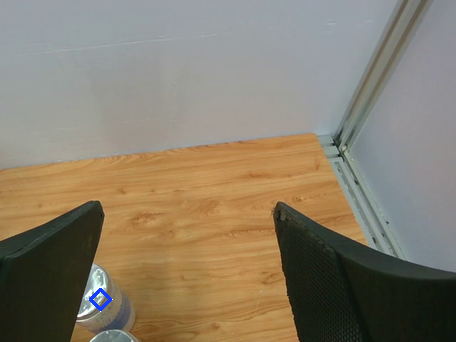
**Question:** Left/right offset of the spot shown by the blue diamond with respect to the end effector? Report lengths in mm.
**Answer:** Something like 92 mm to the left.

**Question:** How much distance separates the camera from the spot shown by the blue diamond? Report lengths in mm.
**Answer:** Around 310 mm.

